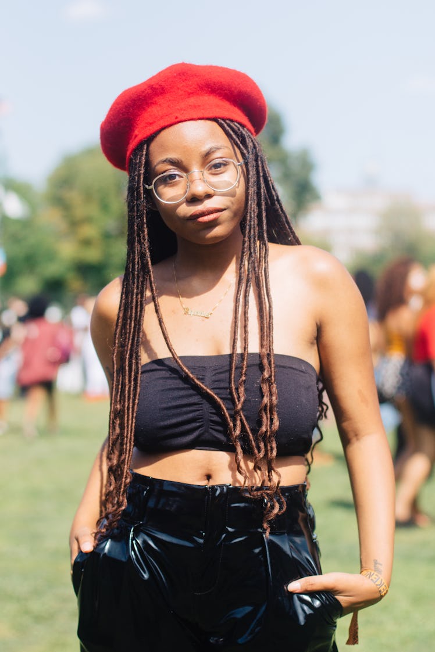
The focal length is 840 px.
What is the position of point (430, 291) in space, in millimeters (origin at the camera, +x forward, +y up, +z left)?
(6344, 261, -1610)

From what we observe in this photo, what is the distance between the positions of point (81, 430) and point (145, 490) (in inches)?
425

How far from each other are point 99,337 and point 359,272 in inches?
325

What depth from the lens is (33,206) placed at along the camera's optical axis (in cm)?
4875

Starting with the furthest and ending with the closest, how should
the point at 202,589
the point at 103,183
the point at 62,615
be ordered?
the point at 103,183 → the point at 62,615 → the point at 202,589

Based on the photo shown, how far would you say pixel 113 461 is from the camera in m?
2.29

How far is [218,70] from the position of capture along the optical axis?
2.21m

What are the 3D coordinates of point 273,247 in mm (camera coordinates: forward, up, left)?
(2309, 215, -153)

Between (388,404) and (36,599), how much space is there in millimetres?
3768

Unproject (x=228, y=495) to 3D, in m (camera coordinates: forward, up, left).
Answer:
(2.00, -0.41, -0.03)

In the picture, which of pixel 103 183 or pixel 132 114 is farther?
pixel 103 183

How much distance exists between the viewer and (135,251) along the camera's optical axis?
2.38 m

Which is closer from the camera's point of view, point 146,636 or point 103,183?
point 146,636

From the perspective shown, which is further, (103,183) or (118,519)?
(103,183)

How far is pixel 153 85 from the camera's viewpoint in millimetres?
2211

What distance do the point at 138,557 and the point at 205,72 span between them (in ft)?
4.10

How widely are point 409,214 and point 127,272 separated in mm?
77000

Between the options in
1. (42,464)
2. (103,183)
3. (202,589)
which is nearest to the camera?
(202,589)

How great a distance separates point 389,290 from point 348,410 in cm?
507

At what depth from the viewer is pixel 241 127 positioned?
2.24m

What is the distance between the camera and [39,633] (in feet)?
14.6

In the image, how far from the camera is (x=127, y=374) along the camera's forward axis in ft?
7.38

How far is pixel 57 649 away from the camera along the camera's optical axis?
13.9 ft
